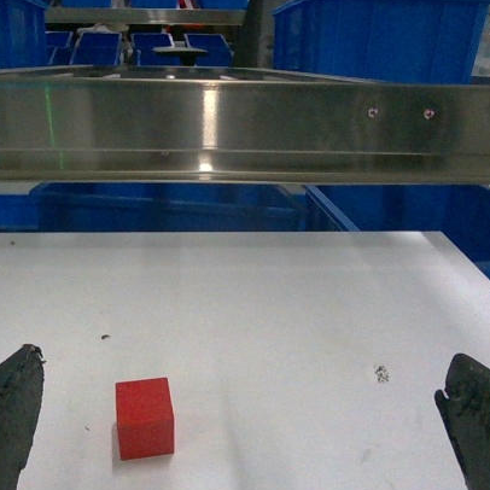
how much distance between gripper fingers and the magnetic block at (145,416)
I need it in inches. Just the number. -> 8.2
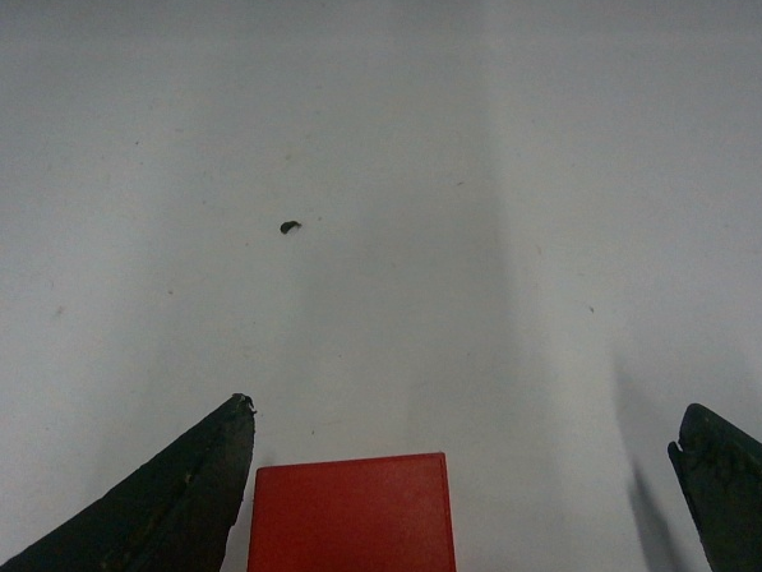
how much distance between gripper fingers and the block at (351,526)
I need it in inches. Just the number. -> 1.2
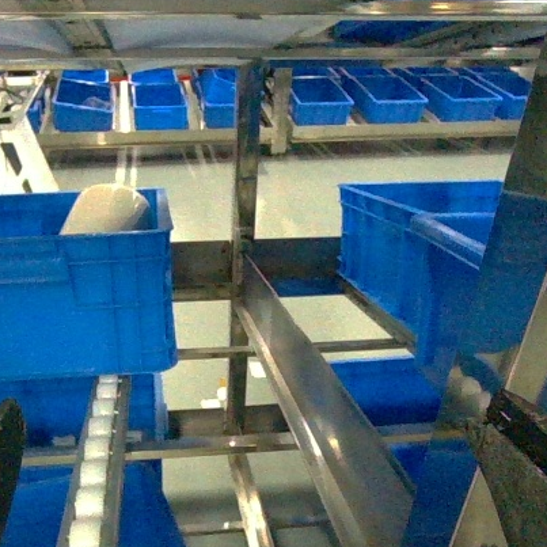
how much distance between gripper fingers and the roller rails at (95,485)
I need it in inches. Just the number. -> 15.5
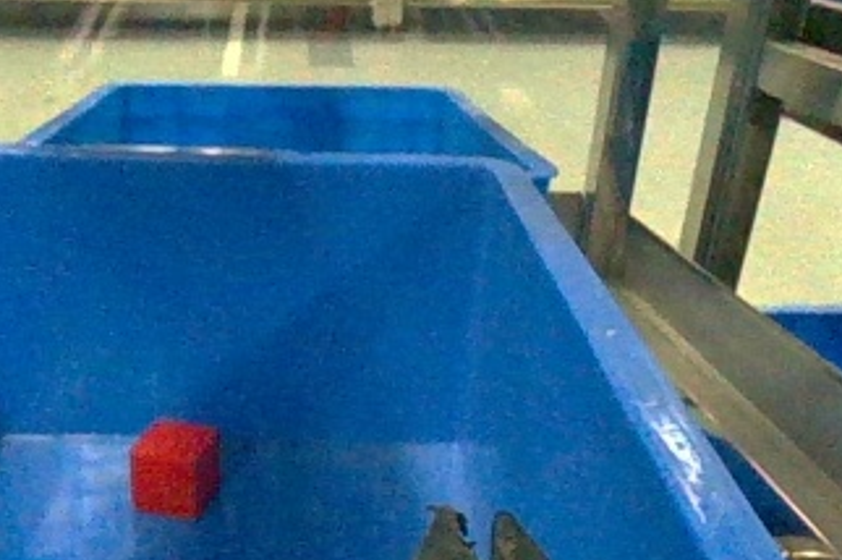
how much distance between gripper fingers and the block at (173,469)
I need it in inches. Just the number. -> 17.3
